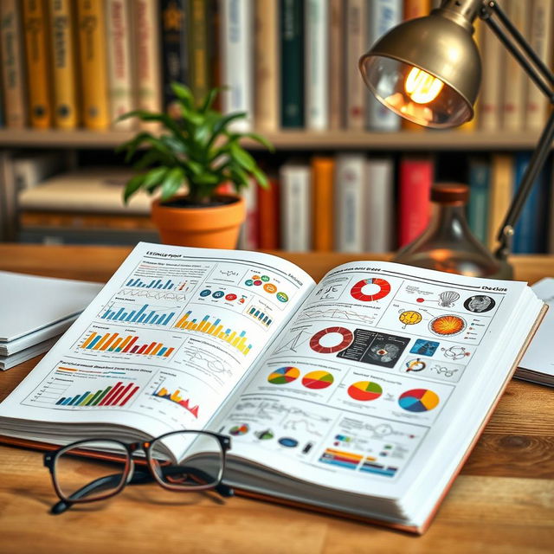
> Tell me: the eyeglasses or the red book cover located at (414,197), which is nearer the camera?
eyeglasses
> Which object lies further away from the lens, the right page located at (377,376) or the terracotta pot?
terracotta pot
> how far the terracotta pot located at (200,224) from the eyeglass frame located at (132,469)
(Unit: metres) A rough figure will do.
0.4
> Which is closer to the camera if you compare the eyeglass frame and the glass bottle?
eyeglass frame
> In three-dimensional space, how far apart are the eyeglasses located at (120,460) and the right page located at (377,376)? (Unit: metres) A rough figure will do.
0.2
